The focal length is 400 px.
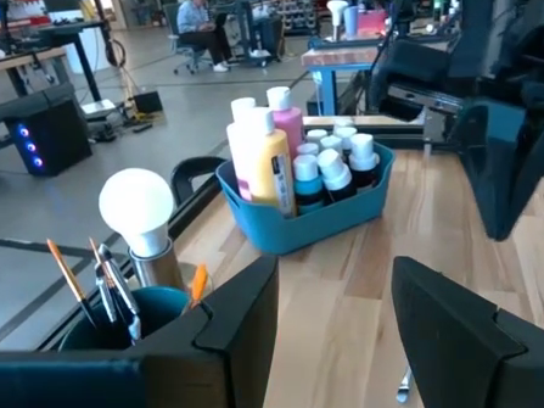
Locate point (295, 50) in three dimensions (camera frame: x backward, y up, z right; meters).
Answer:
(-5.768, 2.232, 0.345)

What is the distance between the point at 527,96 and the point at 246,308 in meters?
0.232

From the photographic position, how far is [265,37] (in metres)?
5.215

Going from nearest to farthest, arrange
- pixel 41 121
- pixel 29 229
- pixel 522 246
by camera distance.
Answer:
pixel 522 246 → pixel 29 229 → pixel 41 121

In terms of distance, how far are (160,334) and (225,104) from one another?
4.495 metres

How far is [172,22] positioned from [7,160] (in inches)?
103.47

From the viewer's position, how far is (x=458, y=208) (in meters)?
0.492

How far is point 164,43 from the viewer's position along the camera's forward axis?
17.602 ft

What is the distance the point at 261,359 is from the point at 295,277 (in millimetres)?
348

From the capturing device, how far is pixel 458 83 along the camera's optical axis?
244 millimetres

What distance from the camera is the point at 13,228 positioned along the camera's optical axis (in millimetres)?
2562

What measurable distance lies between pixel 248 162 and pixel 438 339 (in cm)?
36.1

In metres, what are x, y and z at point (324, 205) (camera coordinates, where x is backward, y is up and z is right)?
(-0.464, -0.002, 0.062)

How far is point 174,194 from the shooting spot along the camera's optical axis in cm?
65.1

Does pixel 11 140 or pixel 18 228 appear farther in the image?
pixel 11 140

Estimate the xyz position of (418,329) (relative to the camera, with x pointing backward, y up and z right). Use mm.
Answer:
(-85, -28, 33)

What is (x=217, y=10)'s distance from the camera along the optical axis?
5.010m

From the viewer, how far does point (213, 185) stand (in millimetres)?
631

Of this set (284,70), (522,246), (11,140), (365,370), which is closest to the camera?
(365,370)

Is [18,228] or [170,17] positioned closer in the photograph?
[18,228]

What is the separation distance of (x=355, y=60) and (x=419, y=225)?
1310 mm

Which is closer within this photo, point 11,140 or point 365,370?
point 365,370

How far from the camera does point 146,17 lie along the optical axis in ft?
16.860
